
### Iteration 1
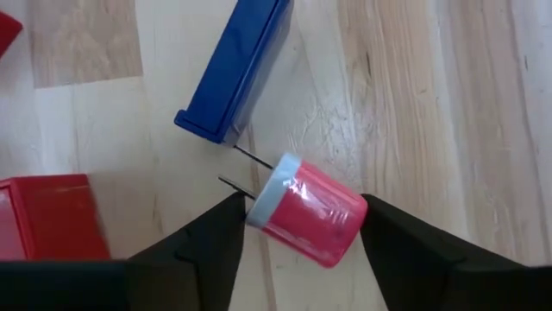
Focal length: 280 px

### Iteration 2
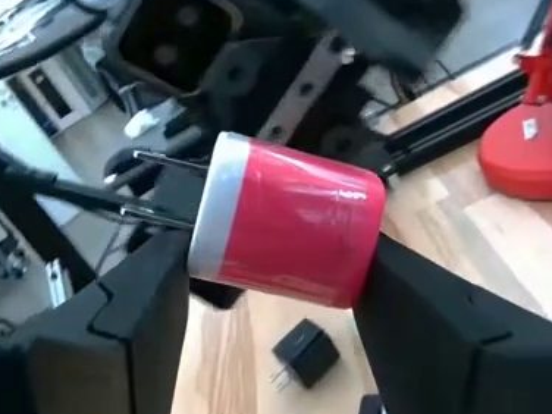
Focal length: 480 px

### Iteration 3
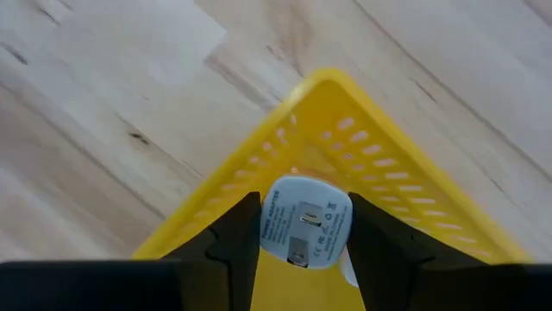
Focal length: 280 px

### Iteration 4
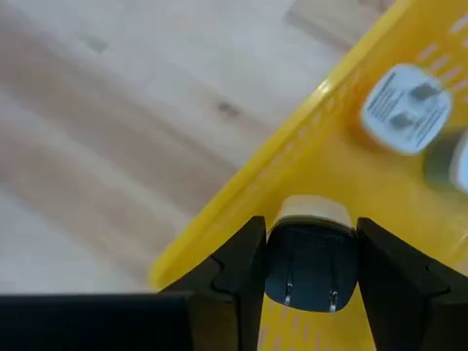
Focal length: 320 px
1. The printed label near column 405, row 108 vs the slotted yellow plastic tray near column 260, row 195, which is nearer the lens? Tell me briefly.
That's the printed label.
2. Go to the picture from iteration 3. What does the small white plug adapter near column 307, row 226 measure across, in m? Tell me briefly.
My estimate is 0.029 m.
